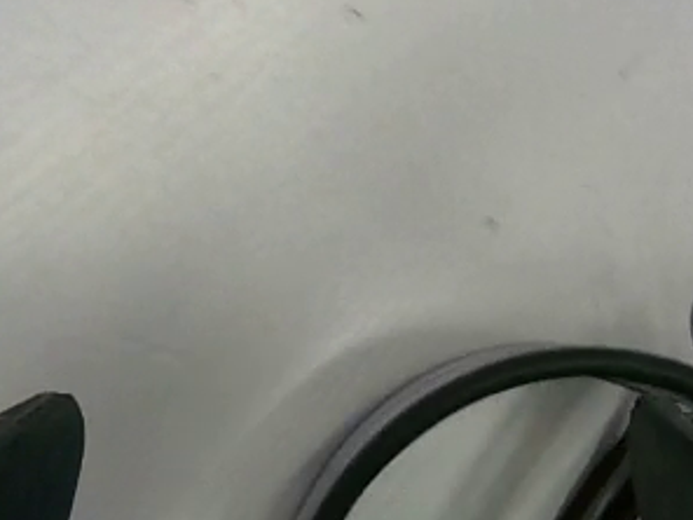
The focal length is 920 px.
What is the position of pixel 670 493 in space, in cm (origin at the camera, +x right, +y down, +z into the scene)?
(4.6, 3.3, 12.5)

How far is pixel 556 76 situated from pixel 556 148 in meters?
0.019

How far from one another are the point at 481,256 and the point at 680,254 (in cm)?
6.3

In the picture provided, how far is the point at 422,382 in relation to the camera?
0.225 m

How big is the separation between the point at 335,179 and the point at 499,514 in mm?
96

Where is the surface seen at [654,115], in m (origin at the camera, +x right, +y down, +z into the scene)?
(0.085, -0.039, 0.250)

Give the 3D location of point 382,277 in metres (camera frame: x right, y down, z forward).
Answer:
(0.009, 0.005, 0.224)

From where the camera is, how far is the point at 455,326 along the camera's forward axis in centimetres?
23.0

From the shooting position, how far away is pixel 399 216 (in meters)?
0.226

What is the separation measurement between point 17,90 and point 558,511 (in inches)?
6.62

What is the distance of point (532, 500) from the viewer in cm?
23.7

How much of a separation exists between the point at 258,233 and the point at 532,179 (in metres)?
0.074

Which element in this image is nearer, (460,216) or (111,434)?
(111,434)

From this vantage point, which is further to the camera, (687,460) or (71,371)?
(71,371)

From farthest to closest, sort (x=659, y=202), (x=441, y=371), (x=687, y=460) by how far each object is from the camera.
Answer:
1. (x=659, y=202)
2. (x=441, y=371)
3. (x=687, y=460)

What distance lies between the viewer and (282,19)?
0.217 meters

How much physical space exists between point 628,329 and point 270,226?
104 mm

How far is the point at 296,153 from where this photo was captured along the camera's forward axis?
21.8 centimetres

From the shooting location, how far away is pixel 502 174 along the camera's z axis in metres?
0.235

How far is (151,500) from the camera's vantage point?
0.675 ft

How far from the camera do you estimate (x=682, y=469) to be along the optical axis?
119 mm

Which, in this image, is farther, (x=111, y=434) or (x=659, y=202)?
(x=659, y=202)

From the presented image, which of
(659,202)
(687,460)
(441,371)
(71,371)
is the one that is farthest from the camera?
(659,202)
